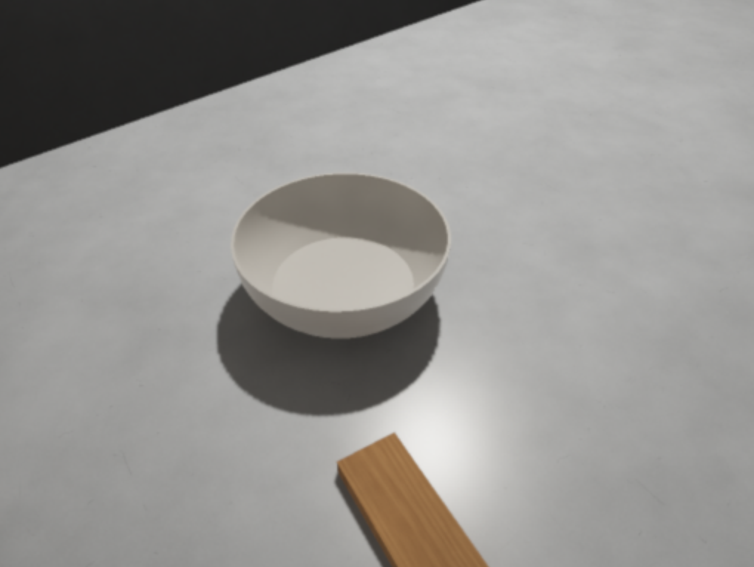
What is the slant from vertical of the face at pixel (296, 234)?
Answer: 40°
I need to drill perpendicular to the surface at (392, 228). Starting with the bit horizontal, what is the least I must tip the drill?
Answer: 36°
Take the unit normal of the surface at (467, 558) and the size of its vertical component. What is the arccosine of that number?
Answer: 0°
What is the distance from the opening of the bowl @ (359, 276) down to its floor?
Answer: 3.7 cm
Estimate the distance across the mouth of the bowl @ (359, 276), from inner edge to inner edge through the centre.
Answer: 11.4 cm
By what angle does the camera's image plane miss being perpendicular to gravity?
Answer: 46°
